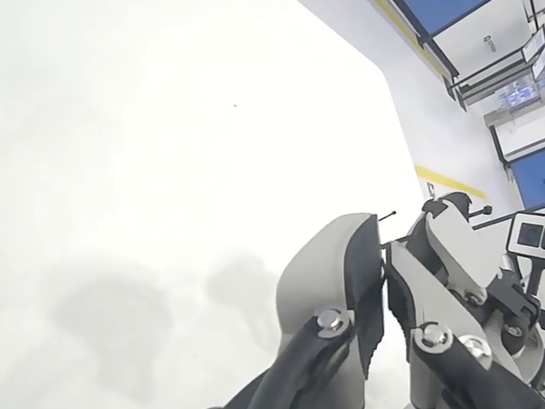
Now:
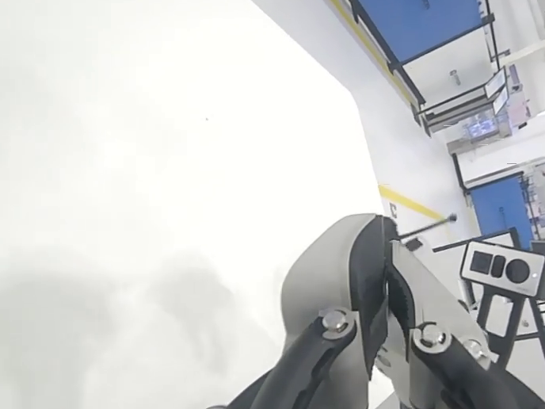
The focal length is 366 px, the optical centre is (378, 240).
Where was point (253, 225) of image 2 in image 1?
[295, 212]
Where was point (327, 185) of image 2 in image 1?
[366, 167]
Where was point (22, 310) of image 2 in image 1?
[81, 309]
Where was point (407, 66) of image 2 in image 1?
[438, 38]
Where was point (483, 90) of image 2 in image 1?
[521, 54]
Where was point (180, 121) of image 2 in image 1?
[215, 113]
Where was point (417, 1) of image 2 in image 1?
out of view
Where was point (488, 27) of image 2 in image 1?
out of view
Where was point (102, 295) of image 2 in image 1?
[155, 290]
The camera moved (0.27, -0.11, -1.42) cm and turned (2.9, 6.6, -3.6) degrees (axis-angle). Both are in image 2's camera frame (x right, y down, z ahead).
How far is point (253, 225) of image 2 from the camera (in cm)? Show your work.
Match in image 1: (295, 212)
Lens distortion: small
With the camera's turn undone = (295, 212) rotated by (-2.9, -6.6, 3.6) degrees = (251, 223)
Disparity in x = 251 - 253 = -2 px, too small to triangulate
Depth ≈ 39.3 cm
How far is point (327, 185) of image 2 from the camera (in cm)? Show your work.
Match in image 1: (366, 167)
Lens distortion: small
With the camera's turn undone = (366, 167) rotated by (-2.9, -6.6, 3.6) degrees = (328, 184)
Disparity in x = 328 - 327 = 1 px, too small to triangulate
Depth ≈ 56.1 cm
